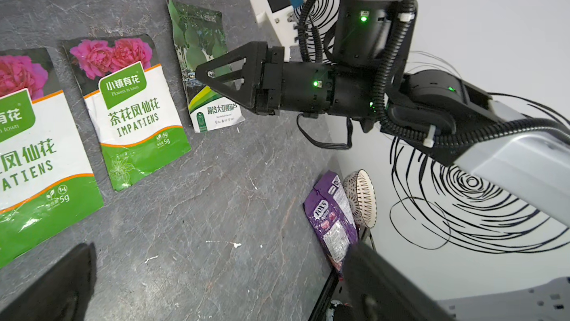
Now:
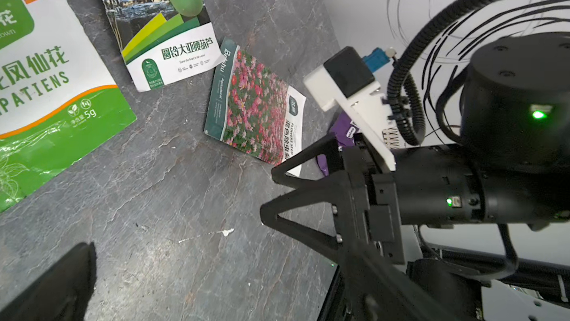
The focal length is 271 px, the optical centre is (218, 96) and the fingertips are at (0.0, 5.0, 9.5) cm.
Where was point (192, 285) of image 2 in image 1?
[211, 276]
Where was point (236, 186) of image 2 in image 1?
[244, 212]
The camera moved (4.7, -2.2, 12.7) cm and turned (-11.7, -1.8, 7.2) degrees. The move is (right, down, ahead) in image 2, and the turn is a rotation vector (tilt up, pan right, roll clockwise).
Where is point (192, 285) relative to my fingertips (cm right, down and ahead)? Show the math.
In image 1: (211, 276)
Lens distortion: small
Without the rotation = (211, 276) rotated by (11.7, 1.8, -7.2) degrees = (237, 204)
Disparity in y = 204 - 285 = -81 px
Pixels from centre = 204 - 96 = 108 px
Depth = (focal length · move down - pixels from centre · move ahead) / disparity = (271 · (-2.2) - 108 · 12.7) / (-81) = (-596.2 - 1371.6) / (-81) = -1967.8 / (-81) = 24.3 cm
Right of the camera ≈ -2.3 cm
Down from the camera ≈ 15.8 cm
Offset = (right, down, depth) - fingertips = (-2.3, 15.8, 24.3) - (0.0, 5.0, 9.5) = (-2.3, 10.8, 14.8) cm
Between the fingers? no
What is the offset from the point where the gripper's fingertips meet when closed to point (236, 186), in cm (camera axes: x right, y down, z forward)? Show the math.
In image 1: (244, 212)
Lens distortion: small, but non-square pixels can throw off triangulation
Depth by eye ≈ 29.2 cm
Right of the camera ≈ 1.9 cm
Down from the camera ≈ 9.1 cm
Offset = (right, down, depth) - fingertips = (1.9, 9.1, 29.2) - (0.0, 5.0, 9.5) = (1.9, 4.1, 19.7) cm
Between the fingers? no
